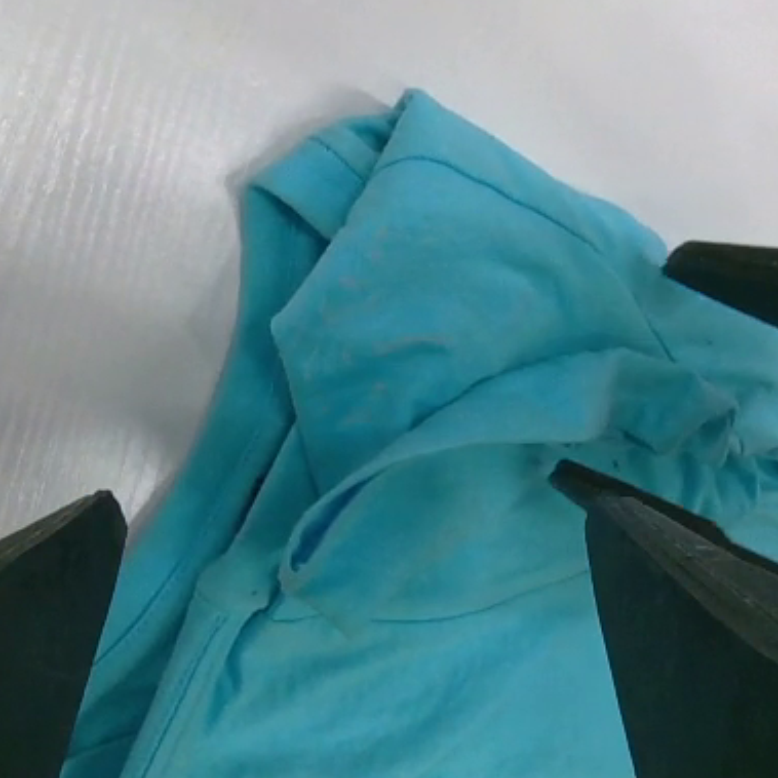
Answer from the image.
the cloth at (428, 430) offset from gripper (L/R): 0.6 inches to the right
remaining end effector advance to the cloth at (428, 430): 1.7 inches
